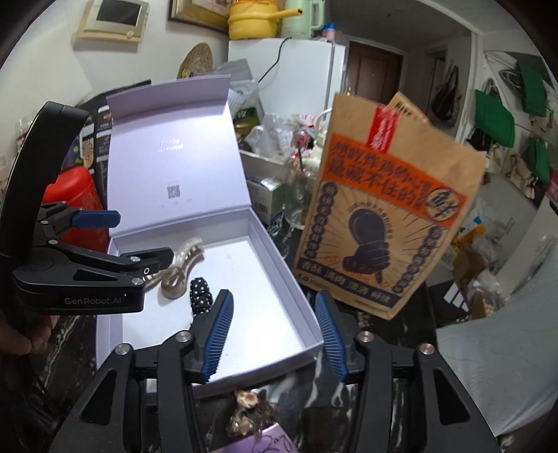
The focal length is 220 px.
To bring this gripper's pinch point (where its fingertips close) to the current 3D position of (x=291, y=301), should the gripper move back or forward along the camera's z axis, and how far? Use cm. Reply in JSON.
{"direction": "forward", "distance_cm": 11.3}

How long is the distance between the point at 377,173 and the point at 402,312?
212 mm

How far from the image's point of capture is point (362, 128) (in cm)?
14.8

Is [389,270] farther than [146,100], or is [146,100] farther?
[146,100]

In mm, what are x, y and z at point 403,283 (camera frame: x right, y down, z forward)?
(145, 52, 207)

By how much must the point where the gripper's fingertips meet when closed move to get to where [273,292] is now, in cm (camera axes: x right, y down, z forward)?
(-0.2, 3.5, 14.5)

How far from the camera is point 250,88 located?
0.435 m

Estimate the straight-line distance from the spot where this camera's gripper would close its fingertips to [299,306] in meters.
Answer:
0.107

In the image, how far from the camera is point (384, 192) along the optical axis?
0.561ft

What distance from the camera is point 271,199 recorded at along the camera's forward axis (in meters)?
0.350

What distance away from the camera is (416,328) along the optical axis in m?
0.237

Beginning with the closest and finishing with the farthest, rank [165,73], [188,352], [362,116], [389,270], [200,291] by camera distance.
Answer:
[188,352]
[362,116]
[389,270]
[200,291]
[165,73]

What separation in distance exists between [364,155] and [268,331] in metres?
0.209

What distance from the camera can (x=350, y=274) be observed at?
0.778 feet

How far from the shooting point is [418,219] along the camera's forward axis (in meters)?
0.166

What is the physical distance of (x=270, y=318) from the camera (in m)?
0.246

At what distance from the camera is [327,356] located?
0.700ft

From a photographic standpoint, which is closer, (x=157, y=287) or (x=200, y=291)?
(x=200, y=291)

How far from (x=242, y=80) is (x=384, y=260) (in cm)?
50.8

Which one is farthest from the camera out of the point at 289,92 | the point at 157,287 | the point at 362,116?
the point at 289,92

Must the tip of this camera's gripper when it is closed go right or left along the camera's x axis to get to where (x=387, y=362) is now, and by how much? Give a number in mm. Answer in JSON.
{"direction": "right", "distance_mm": 41}

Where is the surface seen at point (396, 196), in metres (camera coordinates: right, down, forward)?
(0.108, -0.037, 0.167)

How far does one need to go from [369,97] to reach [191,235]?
12.365ft

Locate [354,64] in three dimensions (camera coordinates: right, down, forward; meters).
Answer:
(1.287, -2.795, 2.448)

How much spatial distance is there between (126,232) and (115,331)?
0.142m

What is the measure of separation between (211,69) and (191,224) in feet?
2.044

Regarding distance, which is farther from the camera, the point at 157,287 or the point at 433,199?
the point at 157,287
